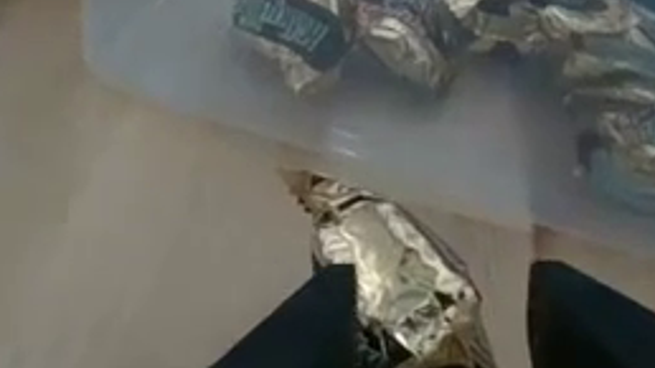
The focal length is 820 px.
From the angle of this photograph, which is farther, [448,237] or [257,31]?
[257,31]

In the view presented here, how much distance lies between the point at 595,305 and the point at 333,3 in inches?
4.59

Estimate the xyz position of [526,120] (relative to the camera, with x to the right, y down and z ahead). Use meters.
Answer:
(0.053, -0.017, 0.217)

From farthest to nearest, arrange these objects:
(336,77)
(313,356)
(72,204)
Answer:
(336,77) > (72,204) > (313,356)

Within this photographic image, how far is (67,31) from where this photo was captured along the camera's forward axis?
199 millimetres

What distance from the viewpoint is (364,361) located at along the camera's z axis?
0.123m

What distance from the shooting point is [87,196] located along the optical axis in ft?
0.509

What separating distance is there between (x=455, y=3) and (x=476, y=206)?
0.224ft

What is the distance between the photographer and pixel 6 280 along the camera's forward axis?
0.135 m

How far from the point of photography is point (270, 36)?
0.639 feet

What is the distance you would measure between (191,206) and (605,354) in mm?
97

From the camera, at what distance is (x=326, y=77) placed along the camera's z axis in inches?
7.61

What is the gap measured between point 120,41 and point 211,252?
7.3 centimetres

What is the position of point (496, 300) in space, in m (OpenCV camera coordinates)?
(0.033, 0.023, 0.160)

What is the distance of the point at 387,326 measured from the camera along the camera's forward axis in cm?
12.4

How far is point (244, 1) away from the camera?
0.651ft

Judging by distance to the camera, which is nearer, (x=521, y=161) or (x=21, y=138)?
(x=21, y=138)

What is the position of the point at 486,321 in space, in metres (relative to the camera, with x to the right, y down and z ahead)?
(0.030, 0.026, 0.154)

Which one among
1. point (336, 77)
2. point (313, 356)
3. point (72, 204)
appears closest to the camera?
point (313, 356)

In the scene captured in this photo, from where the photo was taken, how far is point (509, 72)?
0.742ft

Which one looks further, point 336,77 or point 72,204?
point 336,77

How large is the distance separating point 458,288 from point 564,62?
11.5cm

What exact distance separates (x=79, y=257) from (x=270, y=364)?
0.076 metres
